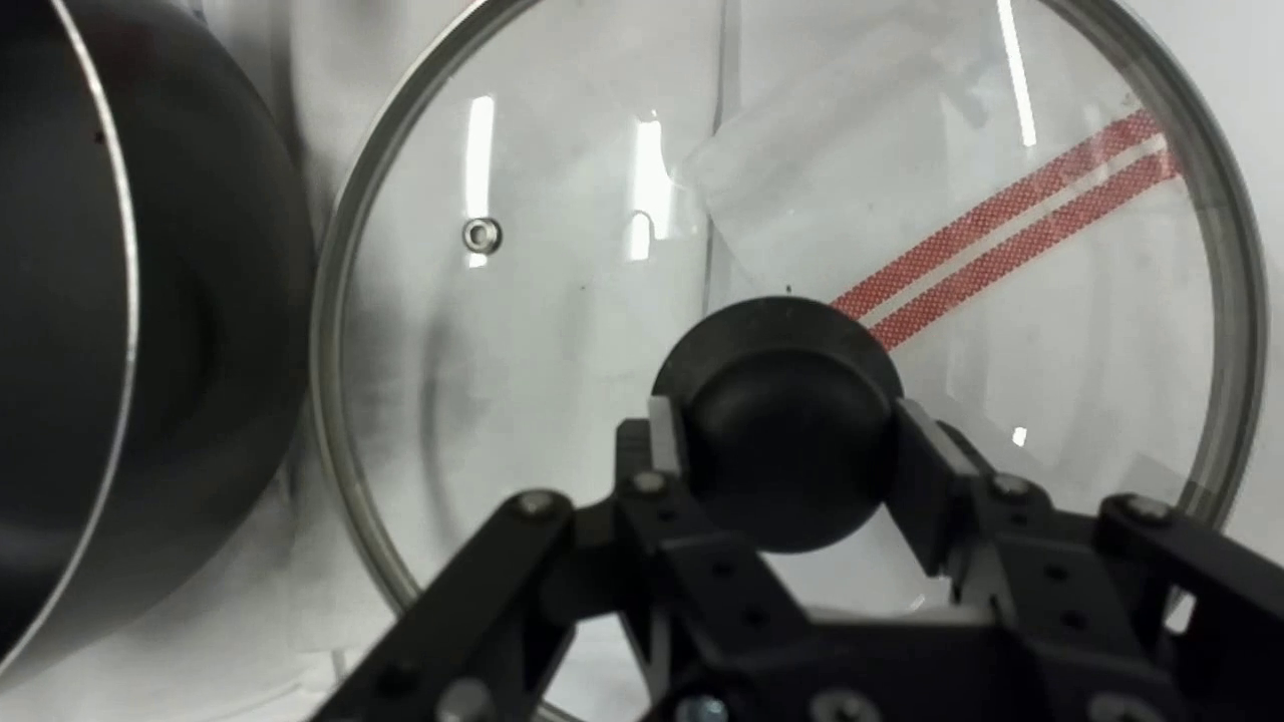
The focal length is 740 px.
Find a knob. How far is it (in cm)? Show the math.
Position in the image: (782, 421)
Opposite edges: (743, 302), (837, 541)
Apparent size = √((837 - 743)² + (541 - 302)²) = 257 px
Real size ≈ 5.8 cm
Depth = focal length × real size / apparent size = 740 × 5.8 / 257 = 16.7 cm
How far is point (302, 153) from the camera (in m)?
0.264
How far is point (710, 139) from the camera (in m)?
0.255
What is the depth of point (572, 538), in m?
0.116
